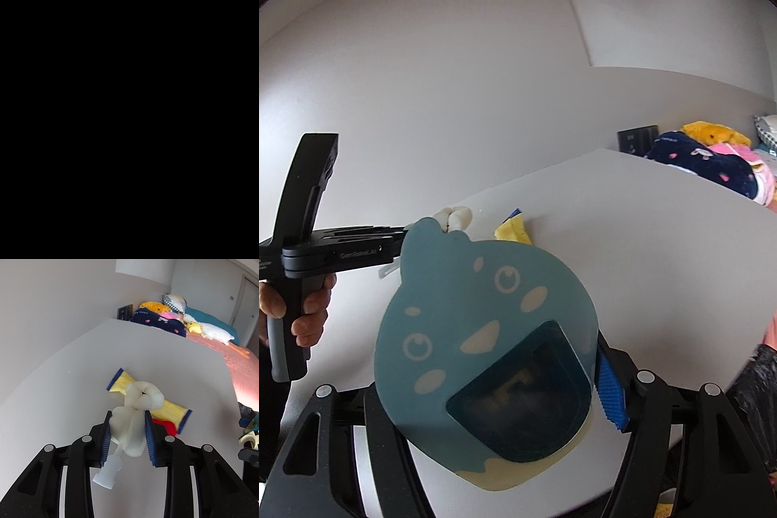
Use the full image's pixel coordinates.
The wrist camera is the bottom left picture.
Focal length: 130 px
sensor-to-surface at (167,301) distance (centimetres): 142.9
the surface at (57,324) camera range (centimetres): 25.1
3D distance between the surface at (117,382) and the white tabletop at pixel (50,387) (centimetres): 13.3
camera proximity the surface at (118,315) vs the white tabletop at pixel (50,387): white tabletop at pixel (50,387)
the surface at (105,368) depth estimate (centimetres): 26.5
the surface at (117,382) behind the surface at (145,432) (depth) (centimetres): 10.9
